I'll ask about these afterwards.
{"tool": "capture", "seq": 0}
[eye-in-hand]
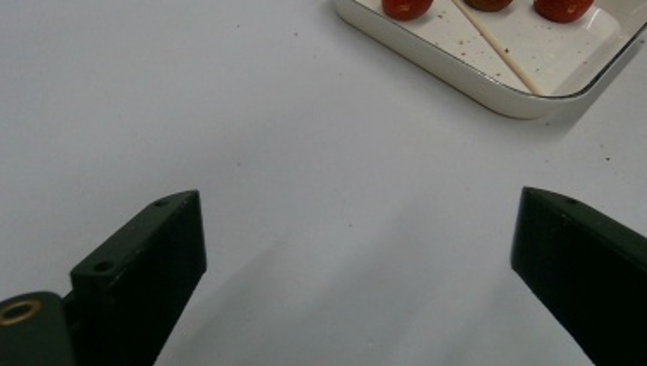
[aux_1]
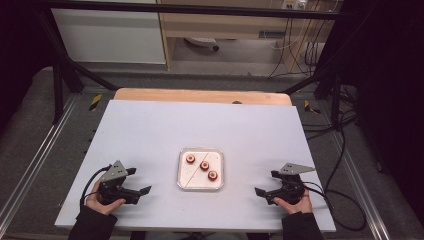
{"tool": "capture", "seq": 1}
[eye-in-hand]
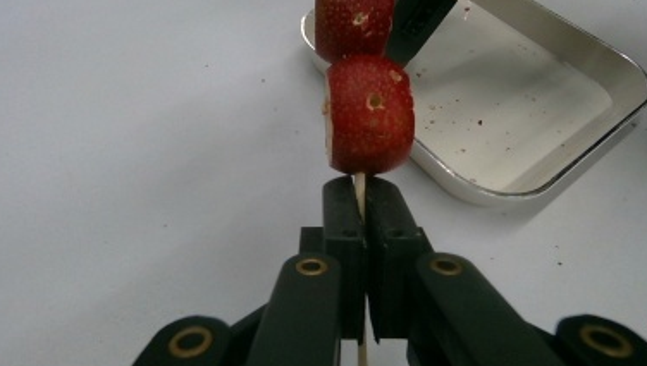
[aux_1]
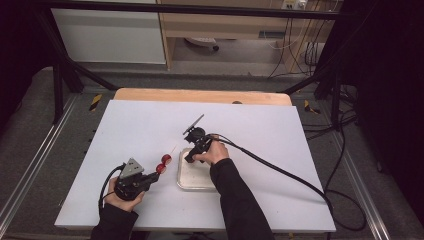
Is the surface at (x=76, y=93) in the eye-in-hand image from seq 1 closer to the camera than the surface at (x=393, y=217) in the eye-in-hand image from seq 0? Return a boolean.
false
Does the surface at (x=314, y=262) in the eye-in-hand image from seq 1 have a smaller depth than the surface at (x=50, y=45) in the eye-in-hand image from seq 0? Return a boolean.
true
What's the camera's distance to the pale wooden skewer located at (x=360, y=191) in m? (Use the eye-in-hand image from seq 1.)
approx. 0.091 meters
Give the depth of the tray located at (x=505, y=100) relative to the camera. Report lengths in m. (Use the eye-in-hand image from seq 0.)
approx. 0.165 meters
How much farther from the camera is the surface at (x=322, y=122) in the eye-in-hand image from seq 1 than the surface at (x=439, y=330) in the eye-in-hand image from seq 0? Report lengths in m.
0.068 meters
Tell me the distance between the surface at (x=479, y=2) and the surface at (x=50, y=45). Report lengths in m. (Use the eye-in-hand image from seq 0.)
approx. 0.235 meters
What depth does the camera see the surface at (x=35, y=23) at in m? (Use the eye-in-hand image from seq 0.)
approx. 0.196 meters
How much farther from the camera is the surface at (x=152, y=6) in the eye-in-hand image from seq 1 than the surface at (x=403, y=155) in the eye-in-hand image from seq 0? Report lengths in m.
0.069 meters
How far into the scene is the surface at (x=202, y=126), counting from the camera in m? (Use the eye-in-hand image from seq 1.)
approx. 0.176 meters
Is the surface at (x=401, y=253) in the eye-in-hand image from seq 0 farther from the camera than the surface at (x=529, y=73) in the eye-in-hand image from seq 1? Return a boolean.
false
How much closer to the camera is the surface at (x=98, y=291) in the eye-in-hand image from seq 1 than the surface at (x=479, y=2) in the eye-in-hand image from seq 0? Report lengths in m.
0.090 meters
